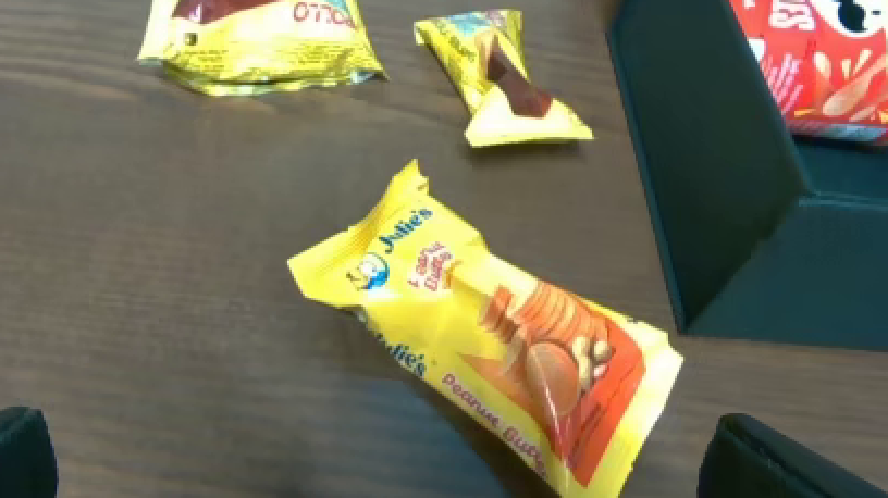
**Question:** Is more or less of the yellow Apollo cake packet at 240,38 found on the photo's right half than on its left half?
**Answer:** Less

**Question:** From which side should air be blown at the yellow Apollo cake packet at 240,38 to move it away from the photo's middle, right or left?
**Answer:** Right

